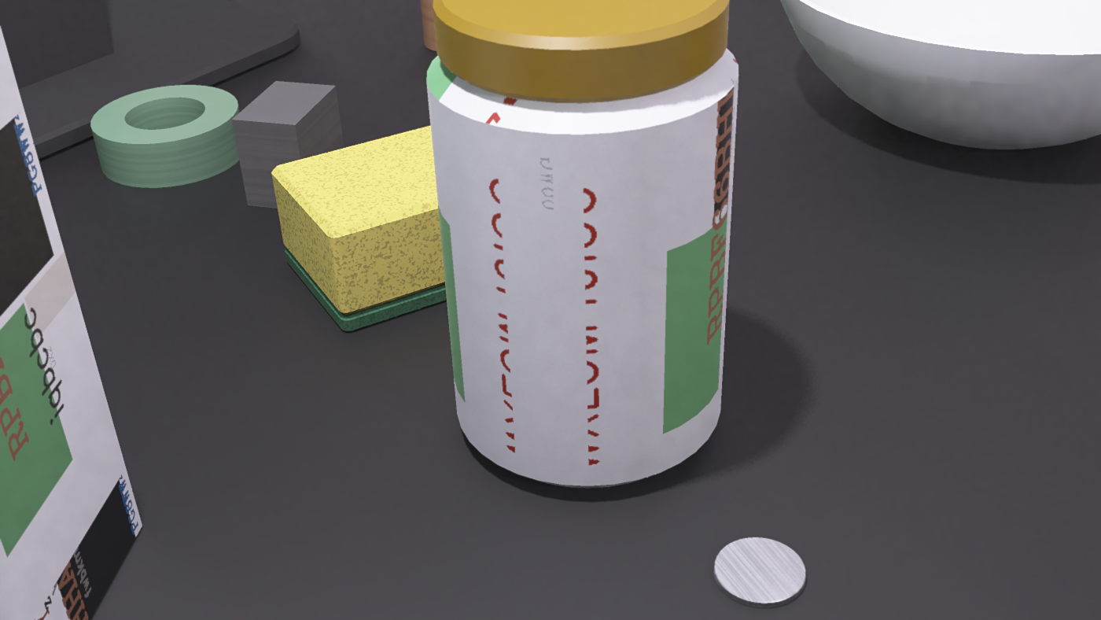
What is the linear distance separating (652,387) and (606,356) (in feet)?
0.06

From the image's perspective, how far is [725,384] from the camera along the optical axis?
368 mm

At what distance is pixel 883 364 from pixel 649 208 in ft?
0.42

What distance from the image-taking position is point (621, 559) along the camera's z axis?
1.011 feet

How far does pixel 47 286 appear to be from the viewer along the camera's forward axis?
271 millimetres

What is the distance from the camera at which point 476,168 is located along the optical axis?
0.928 feet

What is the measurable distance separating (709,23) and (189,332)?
21.1cm

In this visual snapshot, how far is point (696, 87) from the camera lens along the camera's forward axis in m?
0.28

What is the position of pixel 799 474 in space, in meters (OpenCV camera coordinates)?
(0.067, 0.044, 0.333)

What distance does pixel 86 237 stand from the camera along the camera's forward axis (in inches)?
17.97

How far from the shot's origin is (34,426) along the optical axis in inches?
10.53

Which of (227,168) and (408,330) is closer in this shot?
(408,330)

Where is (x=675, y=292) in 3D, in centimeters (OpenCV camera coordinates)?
(3.0, -0.4, 29.8)

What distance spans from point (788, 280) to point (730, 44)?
218mm

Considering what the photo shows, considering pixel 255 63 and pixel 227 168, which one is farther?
pixel 255 63

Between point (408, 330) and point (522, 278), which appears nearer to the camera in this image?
point (522, 278)

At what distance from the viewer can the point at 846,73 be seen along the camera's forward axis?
0.47m
